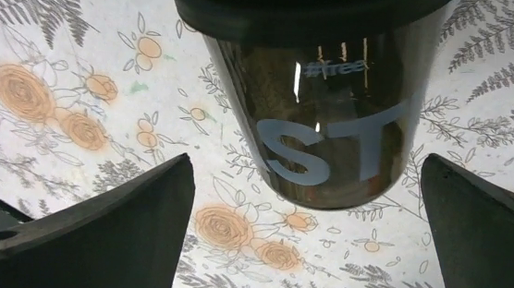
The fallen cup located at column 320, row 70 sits 0.05 m from the gripper's fingertips.
